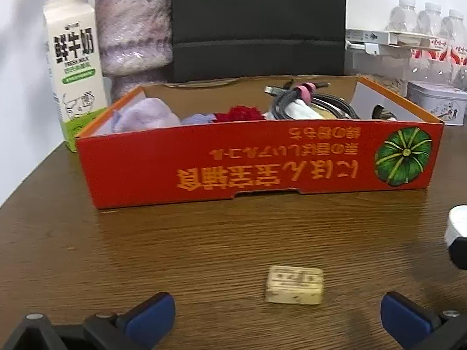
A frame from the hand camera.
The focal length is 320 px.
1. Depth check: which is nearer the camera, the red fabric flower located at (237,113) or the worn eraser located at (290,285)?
Should be the worn eraser.
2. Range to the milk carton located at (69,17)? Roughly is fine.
The camera is 30 cm from the milk carton located at (69,17).
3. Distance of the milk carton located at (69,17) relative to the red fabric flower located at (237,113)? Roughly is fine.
It comes to 29 cm.
